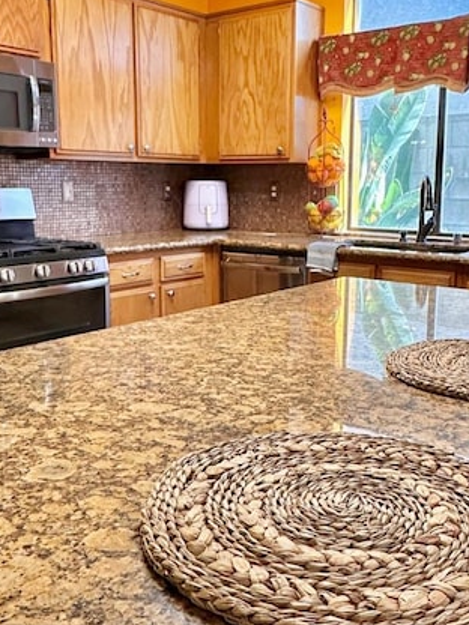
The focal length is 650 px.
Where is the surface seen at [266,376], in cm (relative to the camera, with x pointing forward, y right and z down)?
(112, 6, 11)

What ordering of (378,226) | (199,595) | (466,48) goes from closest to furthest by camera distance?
1. (199,595)
2. (466,48)
3. (378,226)

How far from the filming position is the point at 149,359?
123 centimetres

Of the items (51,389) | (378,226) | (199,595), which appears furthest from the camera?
(378,226)

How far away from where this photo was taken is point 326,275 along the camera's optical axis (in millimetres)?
3408

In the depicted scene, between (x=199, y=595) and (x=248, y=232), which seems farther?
(x=248, y=232)

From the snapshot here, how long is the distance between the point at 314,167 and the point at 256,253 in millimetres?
669

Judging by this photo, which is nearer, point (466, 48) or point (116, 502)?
point (116, 502)

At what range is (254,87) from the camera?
4.03 m

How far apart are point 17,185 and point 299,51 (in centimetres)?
183

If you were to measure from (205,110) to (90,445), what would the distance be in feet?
12.3

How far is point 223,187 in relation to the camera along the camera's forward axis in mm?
4409

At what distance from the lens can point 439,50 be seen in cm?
350

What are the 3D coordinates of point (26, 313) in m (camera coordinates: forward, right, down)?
(2.89, -0.91, 0.00)

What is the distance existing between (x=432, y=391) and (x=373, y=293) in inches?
36.2

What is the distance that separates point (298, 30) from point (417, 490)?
12.1 feet

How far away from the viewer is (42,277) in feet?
9.70

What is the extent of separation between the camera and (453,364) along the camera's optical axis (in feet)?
3.72

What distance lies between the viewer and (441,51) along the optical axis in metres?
3.50

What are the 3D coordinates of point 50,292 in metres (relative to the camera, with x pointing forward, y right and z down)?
(2.99, -0.84, -0.10)

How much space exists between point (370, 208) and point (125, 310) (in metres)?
1.70

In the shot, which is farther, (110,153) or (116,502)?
(110,153)

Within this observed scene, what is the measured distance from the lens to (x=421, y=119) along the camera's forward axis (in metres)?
3.81
